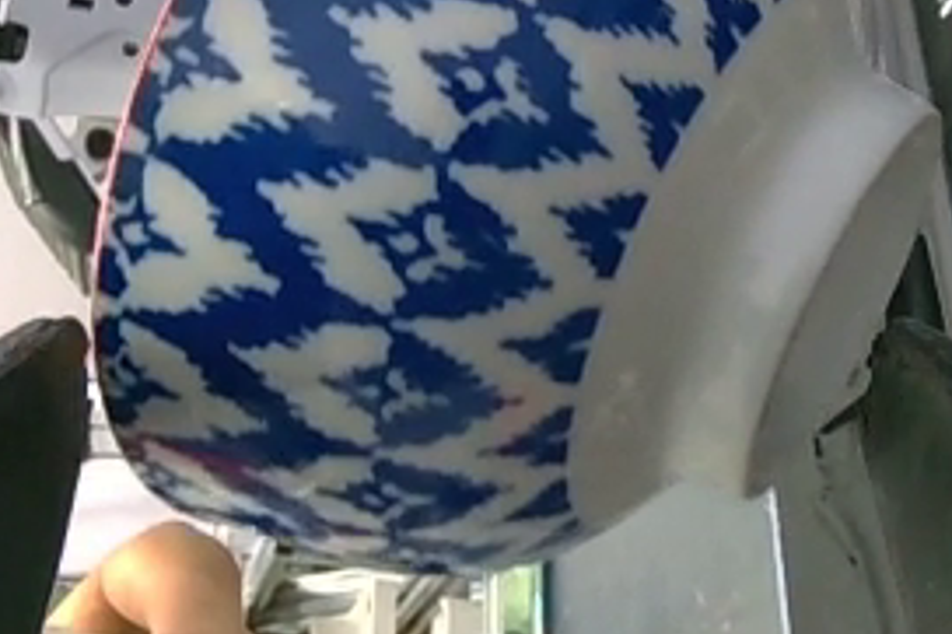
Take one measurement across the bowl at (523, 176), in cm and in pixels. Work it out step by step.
True size ~ 7.9 cm
Opposite edges: (165, 14), (868, 336)
Size in pixels = sqrt((868 - 165)**2 + (336 - 14)**2) = 773 px
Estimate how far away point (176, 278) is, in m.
0.126
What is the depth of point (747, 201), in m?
0.128
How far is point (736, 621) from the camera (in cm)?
60.6
